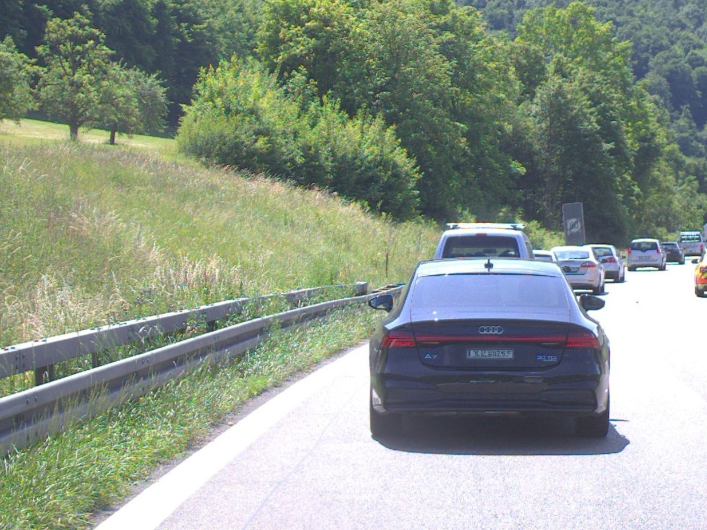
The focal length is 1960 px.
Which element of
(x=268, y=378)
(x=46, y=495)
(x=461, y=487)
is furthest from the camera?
(x=268, y=378)

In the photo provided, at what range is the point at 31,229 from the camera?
93.1ft

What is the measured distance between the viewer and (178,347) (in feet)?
54.9

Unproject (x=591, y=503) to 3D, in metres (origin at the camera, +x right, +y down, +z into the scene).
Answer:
(1.43, 1.42, 11.76)

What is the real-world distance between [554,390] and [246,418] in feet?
13.1

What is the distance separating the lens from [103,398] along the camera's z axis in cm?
1314

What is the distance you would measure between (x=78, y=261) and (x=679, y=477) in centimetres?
1548

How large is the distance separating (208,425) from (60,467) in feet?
15.7

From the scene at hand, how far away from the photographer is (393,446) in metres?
15.0

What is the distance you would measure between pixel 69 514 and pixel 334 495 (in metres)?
2.65

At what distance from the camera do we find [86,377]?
13278mm

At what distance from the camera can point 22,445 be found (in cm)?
1058

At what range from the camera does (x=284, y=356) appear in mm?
20984

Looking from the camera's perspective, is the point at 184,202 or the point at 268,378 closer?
the point at 268,378

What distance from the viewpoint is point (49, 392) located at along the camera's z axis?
13.2 meters

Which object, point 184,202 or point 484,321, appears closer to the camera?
point 484,321

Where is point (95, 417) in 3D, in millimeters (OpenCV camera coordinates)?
(-1424, 837, 10881)

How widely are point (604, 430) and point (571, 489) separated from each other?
7.43ft

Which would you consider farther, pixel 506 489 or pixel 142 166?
pixel 142 166

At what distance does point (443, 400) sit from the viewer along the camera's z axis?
46.7 ft

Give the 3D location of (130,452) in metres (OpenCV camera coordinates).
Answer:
(-1.31, 1.09, 11.55)

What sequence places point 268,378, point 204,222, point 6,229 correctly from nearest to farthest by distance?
point 268,378 < point 6,229 < point 204,222

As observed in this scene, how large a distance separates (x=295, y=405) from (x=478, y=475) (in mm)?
5762
